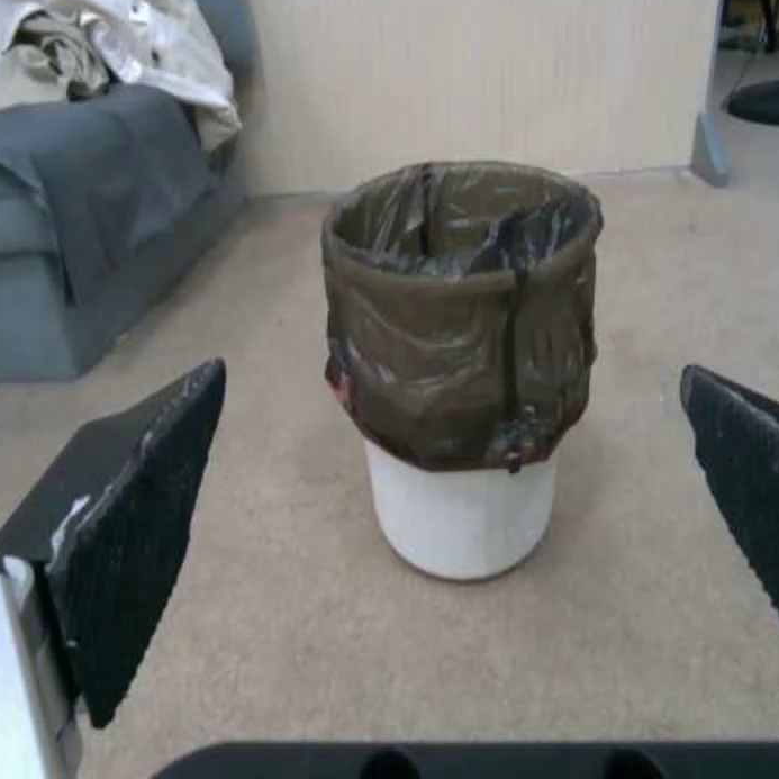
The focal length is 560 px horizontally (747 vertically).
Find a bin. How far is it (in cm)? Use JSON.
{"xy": [463, 364], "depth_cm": 41.4}
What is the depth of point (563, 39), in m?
1.297
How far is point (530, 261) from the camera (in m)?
0.390
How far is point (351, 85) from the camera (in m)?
1.362
